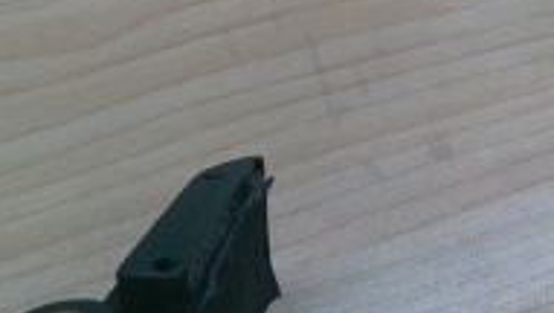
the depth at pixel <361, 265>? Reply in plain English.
The camera's distance to pixel <361, 265> comes out to 126 millimetres.
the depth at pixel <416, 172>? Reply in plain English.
The camera's distance to pixel <416, 172> comes out to 135 millimetres.
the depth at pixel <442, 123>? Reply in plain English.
The camera's distance to pixel <442, 123> comes out to 140 millimetres.
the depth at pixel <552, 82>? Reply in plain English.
The camera's distance to pixel <552, 82> comes out to 142 millimetres.
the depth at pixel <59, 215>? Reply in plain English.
The camera's distance to pixel <59, 215> comes out to 138 millimetres.
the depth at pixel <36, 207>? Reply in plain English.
The camera's distance to pixel <36, 207> comes out to 139 millimetres.
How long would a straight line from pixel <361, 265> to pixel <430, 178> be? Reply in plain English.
Straight-line distance, pixel <361, 265> to pixel <430, 178>: 25 millimetres.
